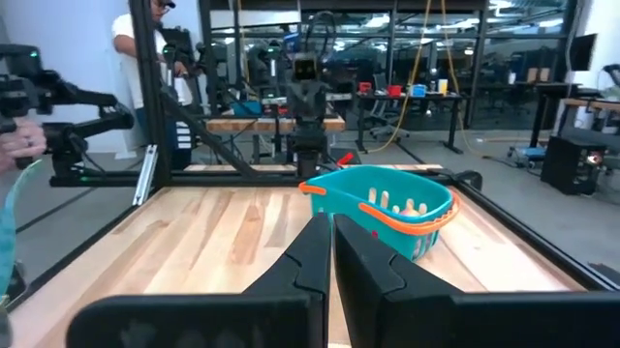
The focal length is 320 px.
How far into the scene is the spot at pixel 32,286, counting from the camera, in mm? The camera is 408mm from the spot at pixel 32,286.
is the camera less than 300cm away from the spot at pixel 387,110 No
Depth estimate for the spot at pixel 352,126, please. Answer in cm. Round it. 503cm.
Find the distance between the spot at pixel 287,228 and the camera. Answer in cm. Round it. Approximately 58cm.
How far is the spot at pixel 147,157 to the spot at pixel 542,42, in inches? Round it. I get 219in.
